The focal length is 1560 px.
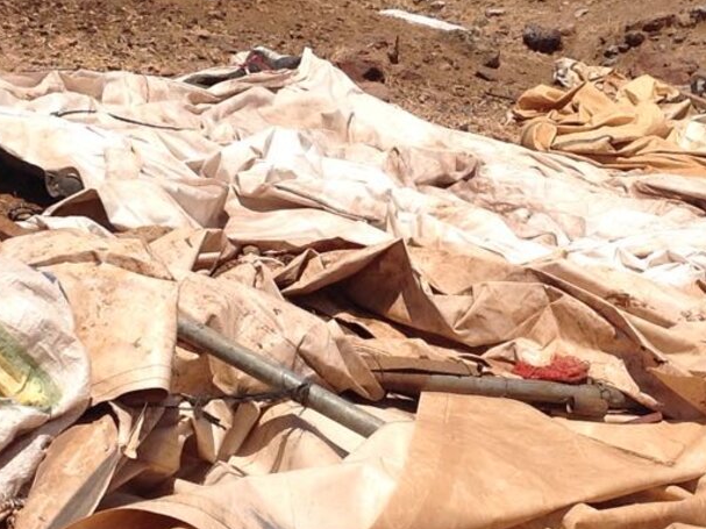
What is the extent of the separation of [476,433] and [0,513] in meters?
0.88

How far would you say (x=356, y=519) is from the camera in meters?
2.59

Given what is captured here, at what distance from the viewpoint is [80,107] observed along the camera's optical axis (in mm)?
5847

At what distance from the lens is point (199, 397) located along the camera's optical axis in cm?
316

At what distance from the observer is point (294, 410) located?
10.3 ft

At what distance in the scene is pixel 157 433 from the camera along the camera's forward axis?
302 cm

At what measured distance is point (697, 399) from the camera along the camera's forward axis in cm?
330

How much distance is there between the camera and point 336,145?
5.88 meters

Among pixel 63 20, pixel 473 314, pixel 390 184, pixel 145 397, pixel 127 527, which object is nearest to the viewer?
pixel 127 527

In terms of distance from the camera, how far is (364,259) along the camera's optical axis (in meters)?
3.84

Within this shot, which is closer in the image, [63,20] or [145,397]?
[145,397]

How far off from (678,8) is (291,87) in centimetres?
688

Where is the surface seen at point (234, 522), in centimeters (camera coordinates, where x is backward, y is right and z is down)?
(-255, -19, 42)

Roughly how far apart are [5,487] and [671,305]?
196 centimetres

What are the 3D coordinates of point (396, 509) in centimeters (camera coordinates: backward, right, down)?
(-260, 7, 41)

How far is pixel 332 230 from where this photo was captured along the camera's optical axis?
4.41 metres

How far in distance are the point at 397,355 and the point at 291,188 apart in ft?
4.40

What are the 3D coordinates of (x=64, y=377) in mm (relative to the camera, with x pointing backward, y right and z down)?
(-3011, -545, 213)

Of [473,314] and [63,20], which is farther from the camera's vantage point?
[63,20]

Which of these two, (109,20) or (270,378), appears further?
(109,20)

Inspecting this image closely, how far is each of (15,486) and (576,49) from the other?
9730 millimetres

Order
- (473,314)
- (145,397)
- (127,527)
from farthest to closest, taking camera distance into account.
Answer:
(473,314) > (145,397) > (127,527)

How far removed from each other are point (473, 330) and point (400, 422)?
0.93 m
